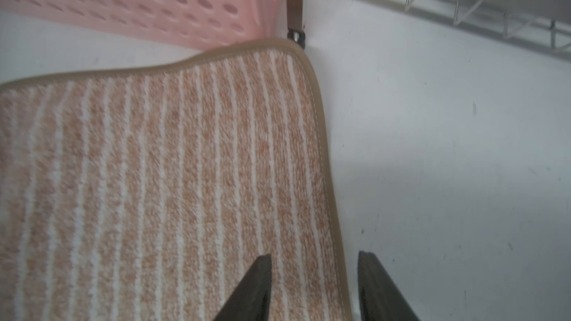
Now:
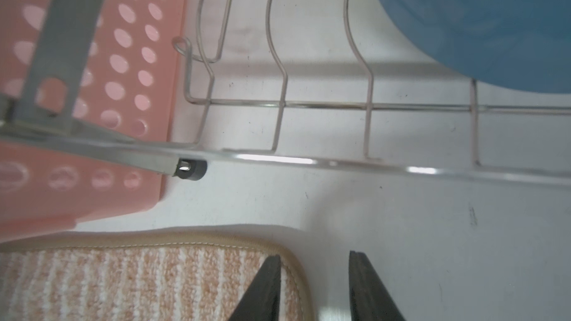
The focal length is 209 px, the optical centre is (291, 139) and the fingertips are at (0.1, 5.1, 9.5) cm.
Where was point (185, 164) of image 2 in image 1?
[297, 36]
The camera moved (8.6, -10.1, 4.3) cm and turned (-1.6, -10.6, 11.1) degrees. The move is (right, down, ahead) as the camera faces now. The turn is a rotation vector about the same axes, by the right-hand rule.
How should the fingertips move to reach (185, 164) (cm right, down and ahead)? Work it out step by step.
Match in image 1: (297, 36)
Lens distortion: small
With the camera's turn undone = (297, 36) rotated by (1.6, 10.6, -11.1) degrees = (315, 24)
Parallax in y = 24 - 164 = -140 px
Pixels from centre = 24 - 139 = -115 px
Depth = (focal length * move down - pixels from centre * move ahead) / parallax = (209 * (-10.1) - (-115) * 4.3) / (-140) = (-2110.9 - (-494.5)) / (-140) = -1616.4 / (-140) = 11.5 cm
Right of the camera = (x - centre x) * depth / focal length = (185 - 291) * 11.5 / 209 = -5.8 cm
Down from the camera = (y - centre y) * depth / focal length = (164 - 139) * 11.5 / 209 = 1.4 cm
From the fingertips = (right, down, depth) - fingertips = (-5.8, 1.4, 11.5) - (0.1, 5.1, 9.5) = (-5.9, -3.7, 2.0) cm
Between the fingers? no
